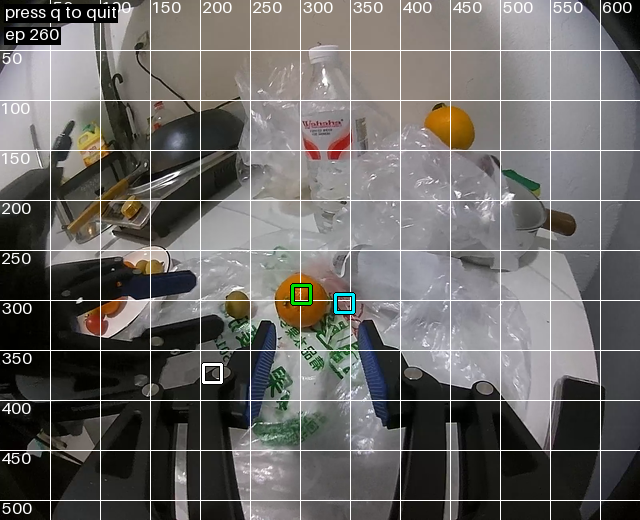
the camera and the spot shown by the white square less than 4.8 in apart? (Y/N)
Y.

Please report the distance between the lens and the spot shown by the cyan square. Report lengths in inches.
The depth is 7.8 in.

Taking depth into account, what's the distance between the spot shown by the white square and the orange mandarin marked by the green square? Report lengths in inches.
About 4.8 in apart.

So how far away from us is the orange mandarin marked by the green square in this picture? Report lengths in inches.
It's about 7.6 in away.

